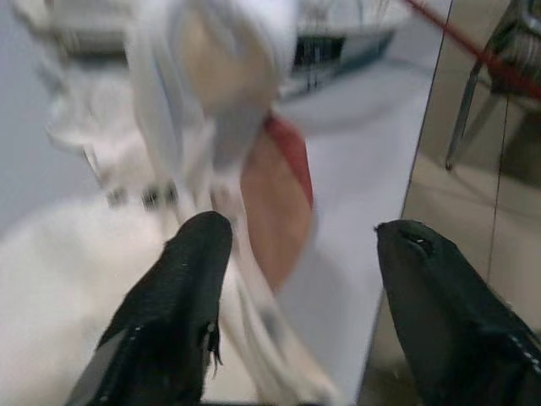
Question: Which is nearer to the camera, would you say: the spot at (394, 242) or the spot at (50, 134)? Use a full sentence.
Answer: For the spot at (394, 242) versus the spot at (50, 134), closer to the camera is the spot at (394, 242).

Question: Let me check the distance from the spot at (305, 305) to the spot at (356, 290). Use inches. Use a full sentence.
Answer: The estimated distance from the spot at (356, 290) to the spot at (305, 305) is 1.2 inches.

Question: What's the distance to the spot at (248, 150) from the camera position? Use inches. Use a full sentence.
Answer: The depth of the spot at (248, 150) is 8.5 inches.

Question: Camera distance of the spot at (254, 32)? Use inches. Use a full sentence.
Answer: The spot at (254, 32) has a depth from the camera of 5.4 inches.

Question: Report the point-to-point distance between the spot at (50, 134) and the spot at (339, 23). Use inches. Use a full sentence.
Answer: A straight line from the spot at (50, 134) to the spot at (339, 23) would be 9.9 inches long.

Question: I'd like the distance from the camera to the spot at (339, 23). Use inches. Use a full sentence.
Answer: From the viewpoint of this photo, the spot at (339, 23) is 10.2 inches away.

Question: What depth does the camera see the spot at (356, 290) at? Use inches. Use a full sentence.
Answer: The spot at (356, 290) appears at a camera distance of 7.8 inches.

Question: Would the spot at (305, 305) be more than 5 inches from the camera in this shot? Yes or no?
Answer: Yes

